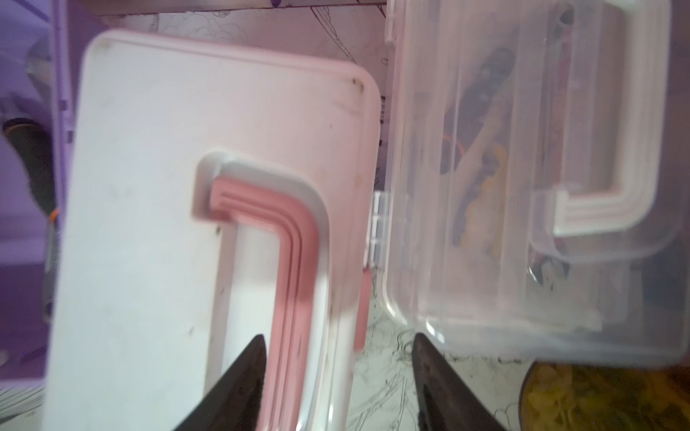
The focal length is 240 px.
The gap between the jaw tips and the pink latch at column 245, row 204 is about 7.1 cm.
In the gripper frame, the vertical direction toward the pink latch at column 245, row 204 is up.
